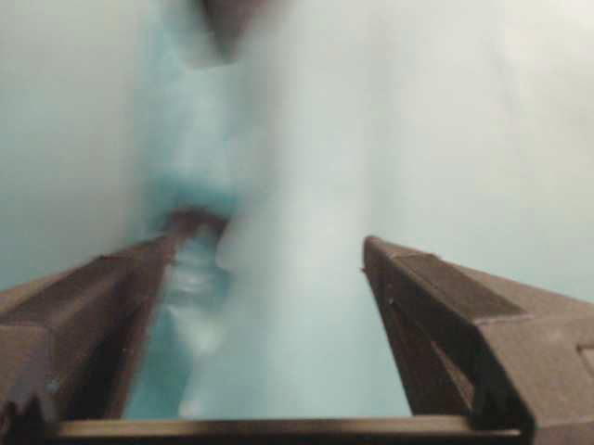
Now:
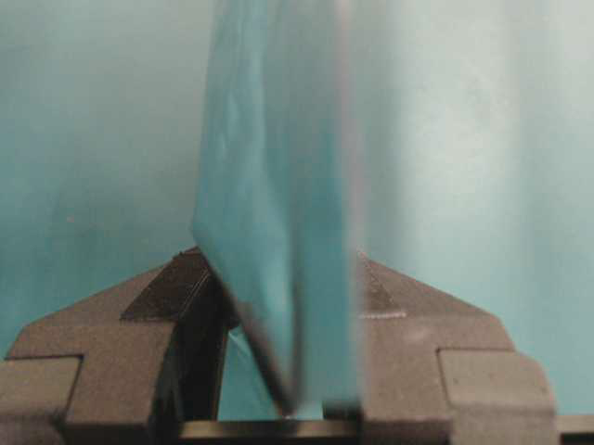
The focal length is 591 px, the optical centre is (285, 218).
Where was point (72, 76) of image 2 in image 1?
[37, 118]
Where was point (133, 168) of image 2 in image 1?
[76, 188]
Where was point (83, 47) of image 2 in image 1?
[50, 100]
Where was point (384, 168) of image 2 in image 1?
[272, 217]
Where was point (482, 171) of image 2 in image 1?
[344, 229]
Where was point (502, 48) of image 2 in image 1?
[367, 152]
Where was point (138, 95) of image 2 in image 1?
[89, 139]
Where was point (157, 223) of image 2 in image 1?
[89, 230]
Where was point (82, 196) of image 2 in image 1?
[30, 202]
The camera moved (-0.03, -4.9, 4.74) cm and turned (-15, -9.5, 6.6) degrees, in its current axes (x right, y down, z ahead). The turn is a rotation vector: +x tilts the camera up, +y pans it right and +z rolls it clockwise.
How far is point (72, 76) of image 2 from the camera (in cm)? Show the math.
Match in image 1: (37, 118)
Lens distortion: small
With the camera's turn undone = (37, 118) rotated by (15, 9.5, -6.6) degrees = (113, -16)
Disparity in y = -16 - 76 = -92 px
Pixels from centre = -16 - 218 = -234 px
Depth = (focal length · move down - pixels from centre · move ahead) / disparity = (591 · (-4.9) - (-234) · 4.74) / (-92) = (-2895.9 - (-1109.16)) / (-92) = -1786.74 / (-92) = 19.4 cm
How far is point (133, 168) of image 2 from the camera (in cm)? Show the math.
Match in image 1: (76, 188)
Lens distortion: small
With the camera's turn undone = (76, 188) rotated by (15, 9.5, -6.6) degrees = (164, 51)
Disparity in y = 51 - 168 = -117 px
Pixels from centre = 51 - 218 = -167 px
Depth = (focal length · move down - pixels from centre · move ahead) / disparity = (591 · (-4.9) - (-167) · 4.74) / (-117) = (-2895.9 - (-791.58)) / (-117) = -2104.32 / (-117) = 18.0 cm
